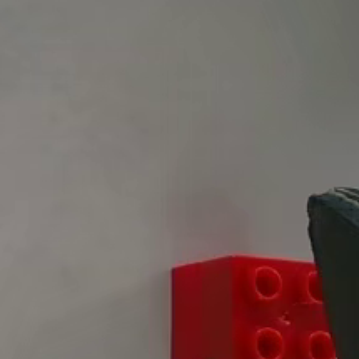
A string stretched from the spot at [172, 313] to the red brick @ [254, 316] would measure 29 millimeters.
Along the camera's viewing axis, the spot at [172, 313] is 203 millimeters out.
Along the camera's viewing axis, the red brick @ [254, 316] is 183 millimeters out.
